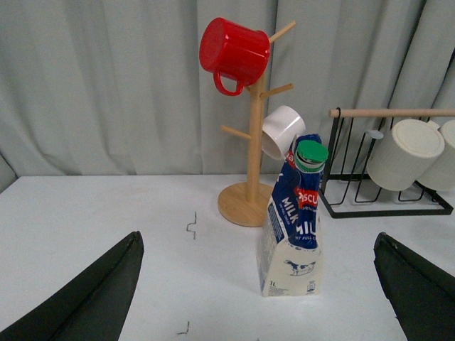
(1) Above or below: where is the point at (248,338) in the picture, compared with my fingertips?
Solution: below
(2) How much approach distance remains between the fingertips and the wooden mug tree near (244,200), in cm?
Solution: 34.5 centimeters
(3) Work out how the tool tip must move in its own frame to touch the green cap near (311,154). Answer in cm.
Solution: right by 7.0 centimeters / down by 4.7 centimeters / forward by 16.2 centimeters
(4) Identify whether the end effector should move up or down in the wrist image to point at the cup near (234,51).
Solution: up
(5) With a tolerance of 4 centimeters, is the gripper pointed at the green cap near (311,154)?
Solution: no
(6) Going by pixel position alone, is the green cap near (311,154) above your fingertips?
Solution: yes
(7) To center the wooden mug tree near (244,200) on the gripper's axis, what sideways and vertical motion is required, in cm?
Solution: right by 2.2 centimeters / down by 22.9 centimeters
